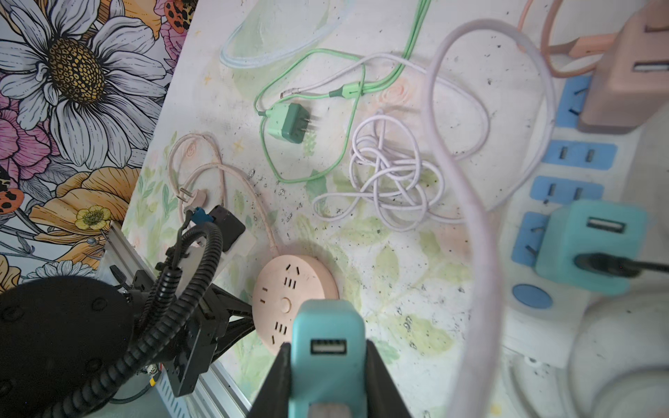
[request] Guess how far the plug at column 328, row 347 is from the lens.
1: 51 mm
2: 126 mm
3: 80 mm
4: 199 mm
[reply] 3: 80 mm
[request] What's the depth of the point at column 217, row 48 in this frame?
1: 798 mm
2: 450 mm
[reply] 2: 450 mm
[request] does the camera sit more than 600 mm from the round pink socket at column 289, row 300
1: Yes
2: No
[reply] 2: No
[request] Tell me how far into the scene the point at column 346, row 36 sits, measured from the camera.
1: 296 mm
2: 530 mm
3: 166 mm
[reply] 1: 296 mm
[request] How far does the camera sit from the white power strip at column 564, row 170?
1: 47 mm
2: 26 mm
3: 85 mm
4: 153 mm
[reply] 4: 153 mm
[request] In this picture, how far from the camera is the point at column 315, row 70?
1: 202 mm
2: 315 mm
[reply] 2: 315 mm
[request] How much extra depth does the point at column 148, row 69 have over the point at column 512, row 395?
1: 620 mm
2: 368 mm
3: 219 mm
[reply] 2: 368 mm
